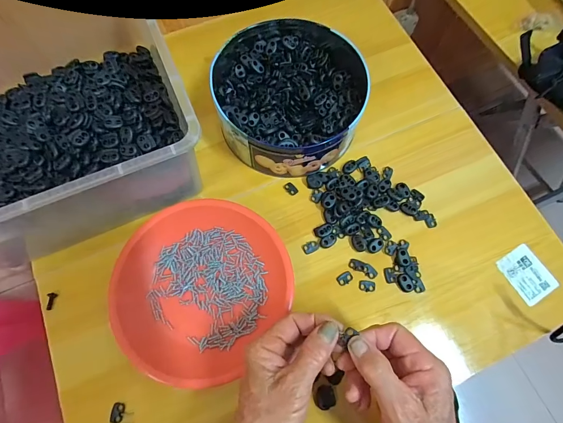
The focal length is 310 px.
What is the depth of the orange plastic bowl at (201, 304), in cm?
35.6
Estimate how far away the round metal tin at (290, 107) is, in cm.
41.5
